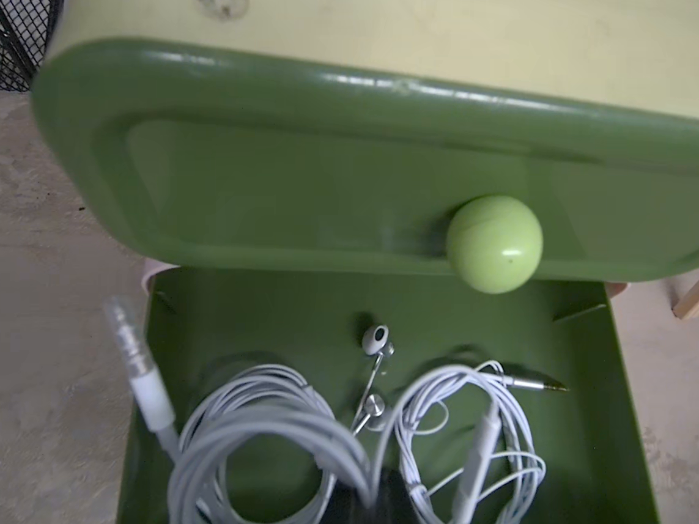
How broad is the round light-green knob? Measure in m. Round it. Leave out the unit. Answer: 0.02
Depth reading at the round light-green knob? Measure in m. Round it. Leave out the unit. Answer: 0.10
